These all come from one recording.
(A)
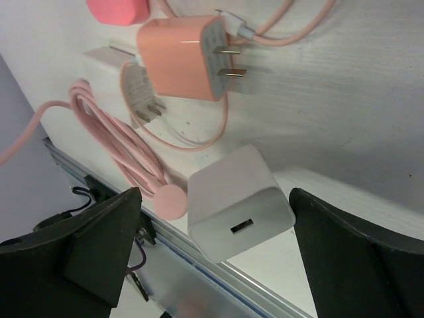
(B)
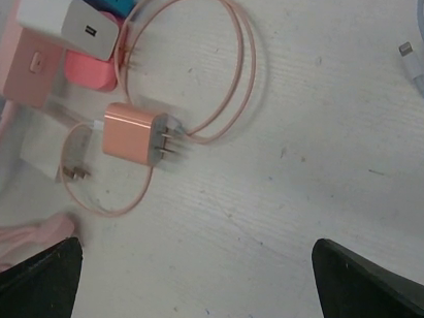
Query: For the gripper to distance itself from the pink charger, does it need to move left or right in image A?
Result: right
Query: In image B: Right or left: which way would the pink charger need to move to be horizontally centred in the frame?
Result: right
